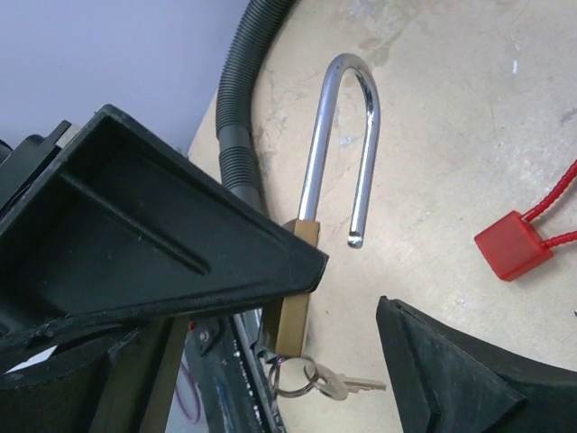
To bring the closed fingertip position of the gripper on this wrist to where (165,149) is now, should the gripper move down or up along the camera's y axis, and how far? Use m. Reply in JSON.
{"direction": "up", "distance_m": 0.048}

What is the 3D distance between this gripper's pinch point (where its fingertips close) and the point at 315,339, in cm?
25.6

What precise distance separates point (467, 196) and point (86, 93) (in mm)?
595

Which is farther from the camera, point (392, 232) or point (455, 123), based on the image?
point (392, 232)

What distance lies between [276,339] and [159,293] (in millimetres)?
39

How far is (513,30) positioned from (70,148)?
295mm

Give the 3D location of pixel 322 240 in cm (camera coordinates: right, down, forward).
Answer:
(3.4, 2.4, 39.9)

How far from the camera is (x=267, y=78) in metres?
0.530

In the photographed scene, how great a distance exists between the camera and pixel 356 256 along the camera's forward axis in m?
0.358

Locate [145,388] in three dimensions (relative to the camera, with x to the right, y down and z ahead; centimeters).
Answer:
(-3.7, 4.5, 10.1)

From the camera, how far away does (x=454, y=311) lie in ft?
0.909

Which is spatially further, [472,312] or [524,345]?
[472,312]

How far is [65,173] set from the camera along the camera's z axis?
0.107m

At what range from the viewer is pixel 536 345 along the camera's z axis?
0.233 metres

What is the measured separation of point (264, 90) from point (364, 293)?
31.9 centimetres

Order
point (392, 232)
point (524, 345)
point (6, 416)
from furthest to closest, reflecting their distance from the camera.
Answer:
point (392, 232) > point (524, 345) > point (6, 416)

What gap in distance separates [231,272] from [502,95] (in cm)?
24.8

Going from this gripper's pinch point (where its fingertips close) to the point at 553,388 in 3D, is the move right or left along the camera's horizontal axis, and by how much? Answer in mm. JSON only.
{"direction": "right", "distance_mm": 37}

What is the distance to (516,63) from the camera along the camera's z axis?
26.8 cm

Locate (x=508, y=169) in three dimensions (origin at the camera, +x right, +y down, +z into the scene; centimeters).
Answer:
(14.8, -3.2, 26.2)

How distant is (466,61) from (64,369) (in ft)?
1.056

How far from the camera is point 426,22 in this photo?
0.333 metres

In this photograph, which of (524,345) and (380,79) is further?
(380,79)

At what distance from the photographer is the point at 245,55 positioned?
1.721ft

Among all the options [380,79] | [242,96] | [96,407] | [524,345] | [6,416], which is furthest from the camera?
[242,96]

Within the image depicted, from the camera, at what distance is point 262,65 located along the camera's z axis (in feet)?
1.787

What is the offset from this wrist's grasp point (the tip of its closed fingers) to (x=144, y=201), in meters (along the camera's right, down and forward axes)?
(-0.043, -0.033, -0.027)
